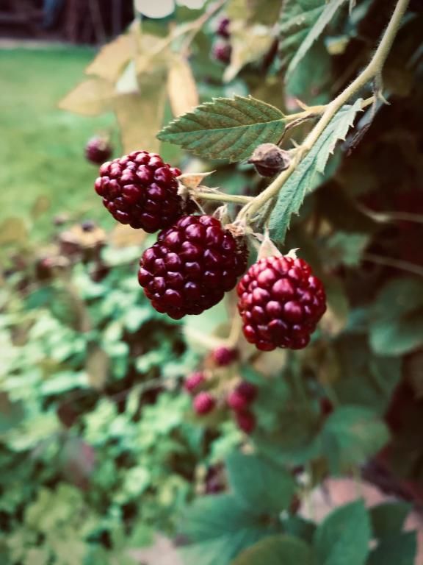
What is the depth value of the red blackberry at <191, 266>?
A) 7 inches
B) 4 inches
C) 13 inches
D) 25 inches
A

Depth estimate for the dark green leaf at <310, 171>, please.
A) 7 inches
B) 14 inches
A

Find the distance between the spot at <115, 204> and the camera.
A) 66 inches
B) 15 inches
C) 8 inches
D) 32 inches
C

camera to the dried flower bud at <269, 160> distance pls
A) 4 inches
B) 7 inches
B

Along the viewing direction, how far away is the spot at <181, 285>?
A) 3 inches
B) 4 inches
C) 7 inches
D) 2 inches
C

